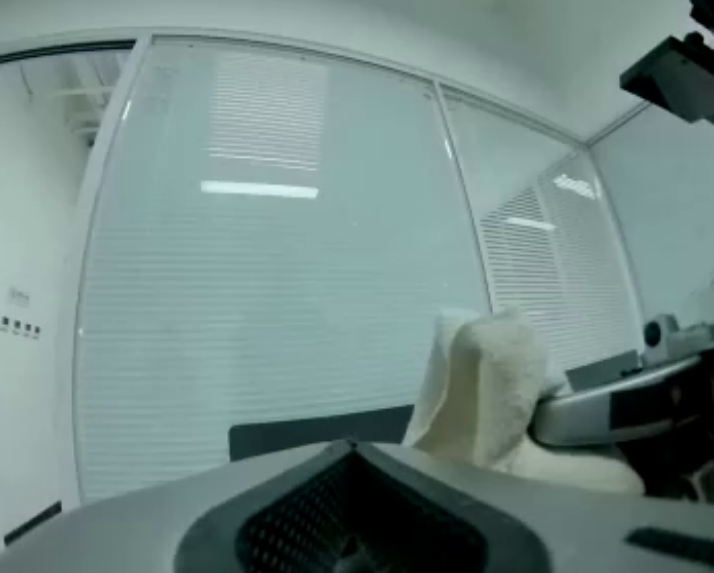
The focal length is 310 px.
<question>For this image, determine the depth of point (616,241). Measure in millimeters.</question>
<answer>Its depth is about 1597 mm.</answer>
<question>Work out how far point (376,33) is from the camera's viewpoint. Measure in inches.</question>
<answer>Roughly 49.9 in from the viewpoint.</answer>
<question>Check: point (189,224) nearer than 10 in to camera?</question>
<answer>no</answer>
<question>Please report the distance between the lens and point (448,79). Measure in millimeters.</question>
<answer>Its depth is about 1343 mm.</answer>
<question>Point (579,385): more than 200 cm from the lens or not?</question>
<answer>no</answer>
